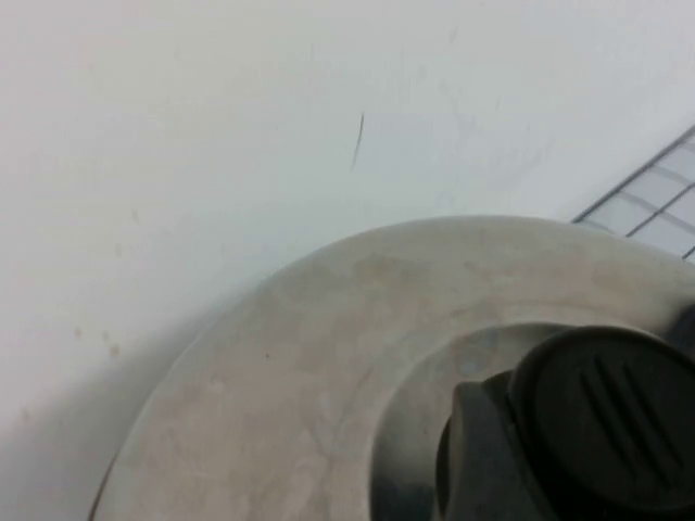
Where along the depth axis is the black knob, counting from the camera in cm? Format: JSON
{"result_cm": 10.4}
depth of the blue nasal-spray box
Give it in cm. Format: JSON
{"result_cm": null}
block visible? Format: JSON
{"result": false}
